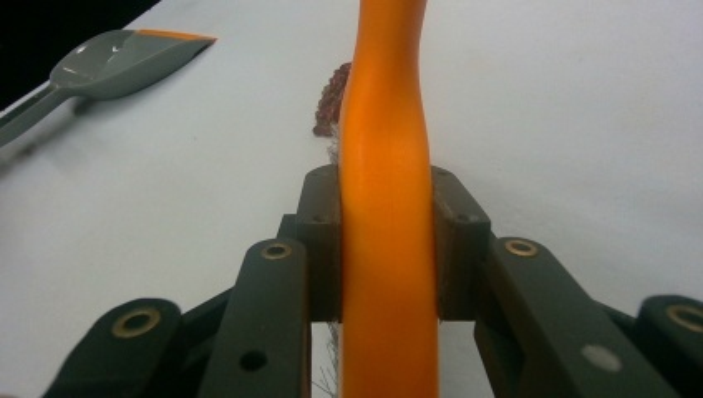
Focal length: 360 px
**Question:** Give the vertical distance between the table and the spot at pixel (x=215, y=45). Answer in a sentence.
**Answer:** It's 0.000 m up.

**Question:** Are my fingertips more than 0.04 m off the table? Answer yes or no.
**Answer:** yes

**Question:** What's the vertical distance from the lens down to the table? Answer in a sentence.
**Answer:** The camera is at 0.168 m.

